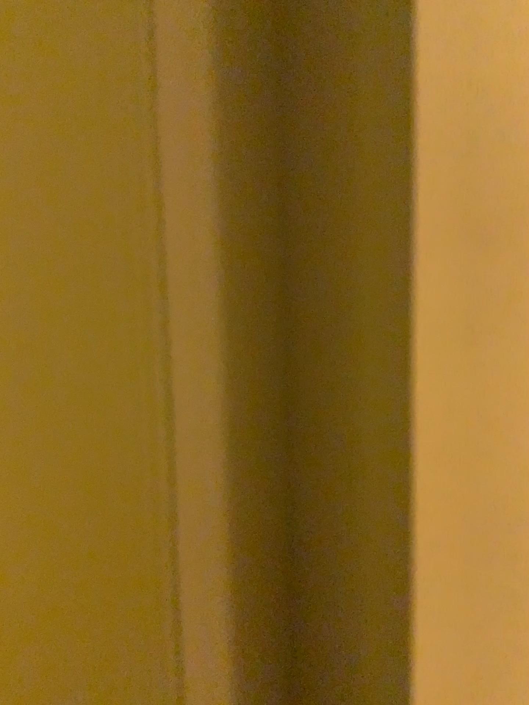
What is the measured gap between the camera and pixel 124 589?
0.56 m

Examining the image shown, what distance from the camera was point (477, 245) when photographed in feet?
1.97

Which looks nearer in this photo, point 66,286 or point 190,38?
point 190,38

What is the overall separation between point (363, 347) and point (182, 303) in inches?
6.2

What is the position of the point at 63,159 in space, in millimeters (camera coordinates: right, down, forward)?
(-184, -170, 548)

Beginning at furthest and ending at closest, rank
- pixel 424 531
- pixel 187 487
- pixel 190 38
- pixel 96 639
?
pixel 96 639
pixel 424 531
pixel 187 487
pixel 190 38

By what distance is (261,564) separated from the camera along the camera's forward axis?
0.55 meters

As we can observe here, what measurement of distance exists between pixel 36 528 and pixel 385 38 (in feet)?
1.94

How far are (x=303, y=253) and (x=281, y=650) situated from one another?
378mm

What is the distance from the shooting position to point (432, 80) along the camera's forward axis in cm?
50

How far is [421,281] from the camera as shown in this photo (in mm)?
474

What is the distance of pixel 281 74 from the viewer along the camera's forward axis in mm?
508

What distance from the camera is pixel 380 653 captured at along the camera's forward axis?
1.76ft

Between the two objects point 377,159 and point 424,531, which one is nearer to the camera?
point 377,159

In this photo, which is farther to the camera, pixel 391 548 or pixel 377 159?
pixel 391 548

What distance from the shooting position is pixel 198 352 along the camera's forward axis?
1.63 ft

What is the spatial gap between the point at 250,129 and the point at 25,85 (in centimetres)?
24

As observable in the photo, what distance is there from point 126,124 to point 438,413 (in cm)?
34

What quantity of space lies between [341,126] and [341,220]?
75 mm

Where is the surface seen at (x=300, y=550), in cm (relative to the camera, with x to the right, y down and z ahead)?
(4, 20, 57)

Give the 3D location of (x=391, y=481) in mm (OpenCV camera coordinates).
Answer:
(108, 115, 501)

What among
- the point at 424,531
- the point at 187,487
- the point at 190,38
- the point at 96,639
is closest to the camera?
the point at 190,38

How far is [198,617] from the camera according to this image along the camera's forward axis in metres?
0.54
